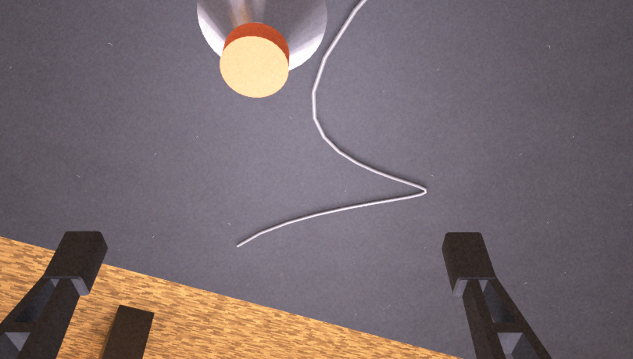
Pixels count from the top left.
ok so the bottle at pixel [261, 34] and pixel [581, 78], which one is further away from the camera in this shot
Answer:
pixel [581, 78]
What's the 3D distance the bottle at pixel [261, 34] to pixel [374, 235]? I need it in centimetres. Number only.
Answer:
38.1
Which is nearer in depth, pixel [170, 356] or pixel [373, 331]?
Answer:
pixel [373, 331]
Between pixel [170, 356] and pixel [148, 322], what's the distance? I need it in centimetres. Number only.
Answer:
42.2
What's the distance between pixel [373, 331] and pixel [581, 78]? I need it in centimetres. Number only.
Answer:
43.8
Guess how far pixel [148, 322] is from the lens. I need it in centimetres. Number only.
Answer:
215.7
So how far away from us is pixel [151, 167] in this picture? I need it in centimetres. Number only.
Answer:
47.6
